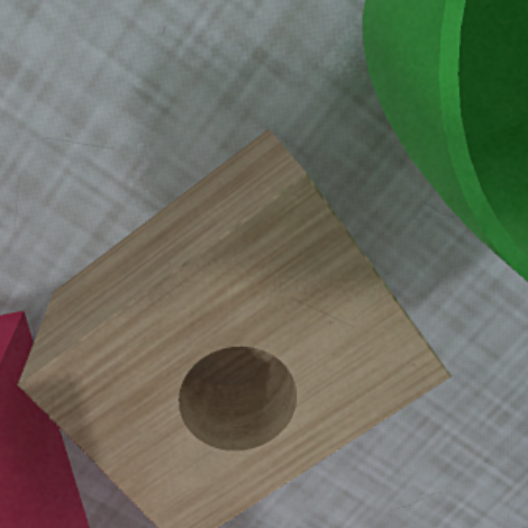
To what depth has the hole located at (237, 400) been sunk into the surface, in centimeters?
2.8 cm.
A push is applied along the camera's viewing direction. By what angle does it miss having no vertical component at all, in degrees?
69 deg.
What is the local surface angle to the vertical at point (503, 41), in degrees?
90 deg.
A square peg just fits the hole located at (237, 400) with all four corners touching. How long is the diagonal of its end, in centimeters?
2.4 cm.
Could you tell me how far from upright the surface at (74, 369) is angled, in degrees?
90 deg.
